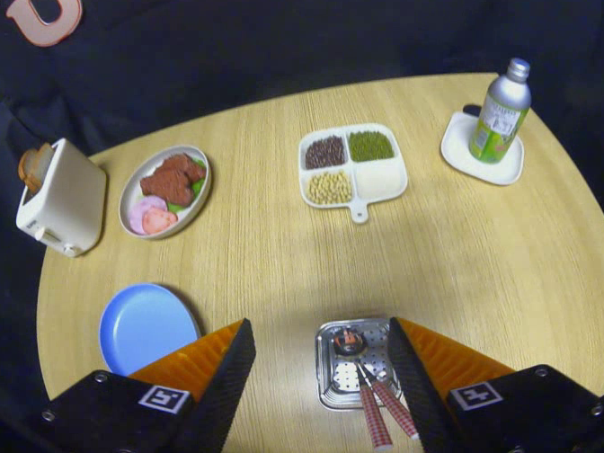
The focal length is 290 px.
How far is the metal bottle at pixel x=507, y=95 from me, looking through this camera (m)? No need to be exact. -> Depth: 0.29 m.
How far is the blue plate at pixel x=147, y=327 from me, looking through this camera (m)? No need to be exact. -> Depth: 0.35 m.
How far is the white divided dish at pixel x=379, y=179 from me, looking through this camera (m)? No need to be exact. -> Depth: 0.42 m.
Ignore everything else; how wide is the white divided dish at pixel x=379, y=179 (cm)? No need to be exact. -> 16 cm or so.
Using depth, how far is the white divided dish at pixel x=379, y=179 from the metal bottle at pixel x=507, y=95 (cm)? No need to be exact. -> About 23 cm, straight-line.
